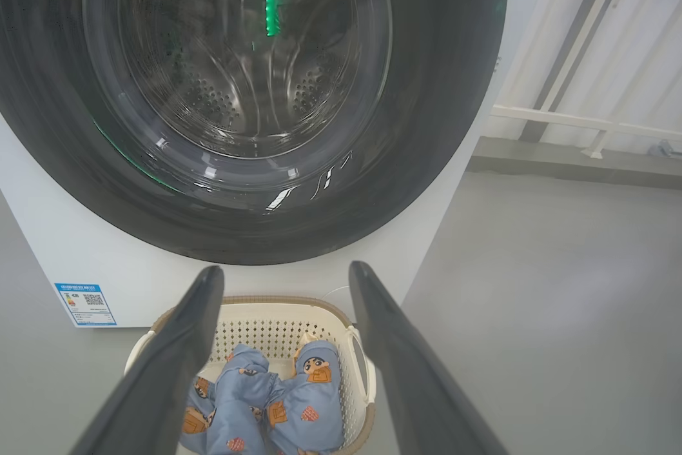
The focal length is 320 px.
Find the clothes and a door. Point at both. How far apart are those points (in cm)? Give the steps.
Clothes: at (296, 403), depth ≈ 41.7 cm
Door: at (245, 235), depth ≈ 40.3 cm
Gap across the image ≈ 22.9 cm
Depth gap = 41.7 − 40.3 = 1.4 cm
Distance = √(gap across the image² + depth gap²) = √(22.9² + 1.4²) = 22.9 cm
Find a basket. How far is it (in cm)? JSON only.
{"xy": [269, 303], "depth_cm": 49.3}
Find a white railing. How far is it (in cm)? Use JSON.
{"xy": [592, 125], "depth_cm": 119.7}
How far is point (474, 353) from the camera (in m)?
0.597
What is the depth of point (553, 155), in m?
1.290
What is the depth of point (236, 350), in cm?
45.1
